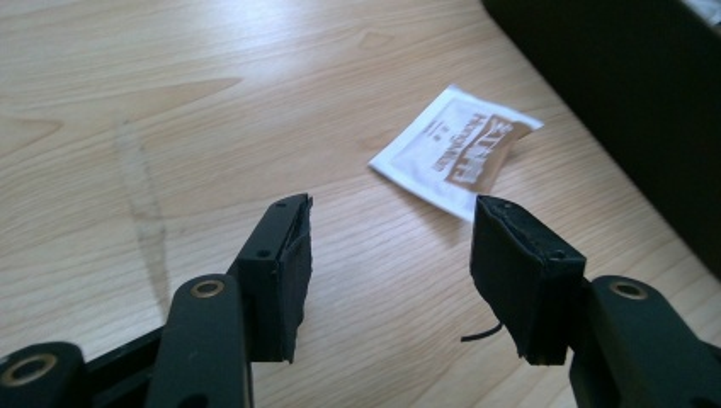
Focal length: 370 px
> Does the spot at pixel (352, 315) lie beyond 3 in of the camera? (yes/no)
Yes.
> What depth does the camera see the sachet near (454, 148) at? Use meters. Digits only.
0.159
